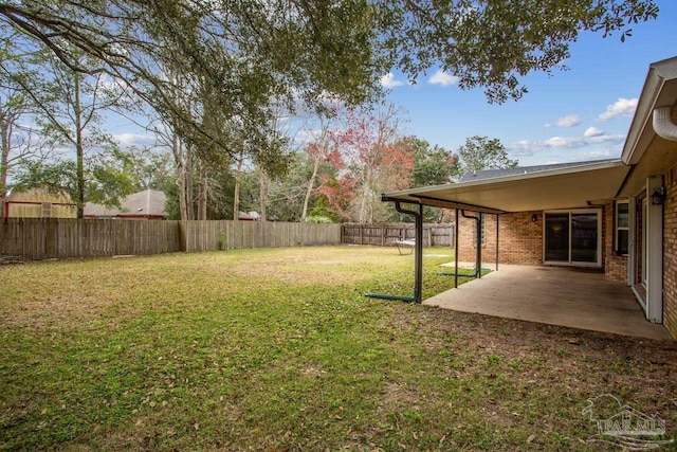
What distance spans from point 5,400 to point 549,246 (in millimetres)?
12982

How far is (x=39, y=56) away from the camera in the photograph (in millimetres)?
6840

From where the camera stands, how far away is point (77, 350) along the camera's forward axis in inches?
145

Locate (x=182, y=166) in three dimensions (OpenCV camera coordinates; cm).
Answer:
(-709, -269, 1580)

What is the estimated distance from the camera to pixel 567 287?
760cm

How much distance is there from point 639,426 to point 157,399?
3.45 meters

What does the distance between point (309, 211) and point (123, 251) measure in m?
17.1

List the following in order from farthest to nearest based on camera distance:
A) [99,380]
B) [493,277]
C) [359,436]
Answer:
[493,277]
[99,380]
[359,436]

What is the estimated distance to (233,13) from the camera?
15.5 feet

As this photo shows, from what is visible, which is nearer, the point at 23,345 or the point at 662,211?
the point at 23,345

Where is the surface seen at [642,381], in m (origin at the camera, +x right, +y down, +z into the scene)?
(2.60, 1.33, 2.97)

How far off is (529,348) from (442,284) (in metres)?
4.01

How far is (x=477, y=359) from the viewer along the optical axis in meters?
3.53

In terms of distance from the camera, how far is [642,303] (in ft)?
18.5

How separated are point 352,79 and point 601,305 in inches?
216

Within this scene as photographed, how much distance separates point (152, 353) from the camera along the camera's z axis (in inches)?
144

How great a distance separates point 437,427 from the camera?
2.33 meters

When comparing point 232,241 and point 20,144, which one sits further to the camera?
point 232,241

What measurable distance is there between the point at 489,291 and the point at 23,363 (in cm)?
707

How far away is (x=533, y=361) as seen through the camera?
3471 mm

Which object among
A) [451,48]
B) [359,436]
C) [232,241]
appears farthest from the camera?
[232,241]

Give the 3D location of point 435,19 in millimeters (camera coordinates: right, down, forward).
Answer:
(1244, -2652, 4473)

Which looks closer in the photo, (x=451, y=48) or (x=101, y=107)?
(x=451, y=48)
